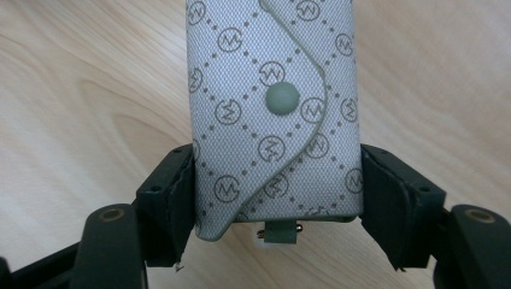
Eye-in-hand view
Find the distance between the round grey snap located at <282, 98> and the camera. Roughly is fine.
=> 8 centimeters
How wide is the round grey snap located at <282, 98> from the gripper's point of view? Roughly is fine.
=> 1 centimeter
